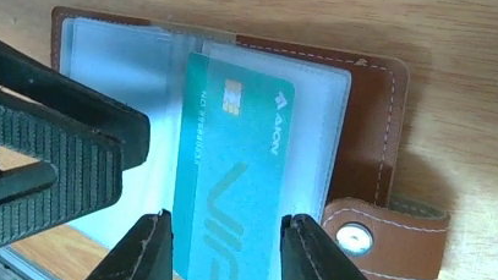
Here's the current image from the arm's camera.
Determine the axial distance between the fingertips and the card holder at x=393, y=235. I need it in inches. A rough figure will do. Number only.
1
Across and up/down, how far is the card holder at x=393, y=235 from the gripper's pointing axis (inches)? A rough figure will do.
2 to the right, 1 down
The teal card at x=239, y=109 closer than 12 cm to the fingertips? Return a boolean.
True
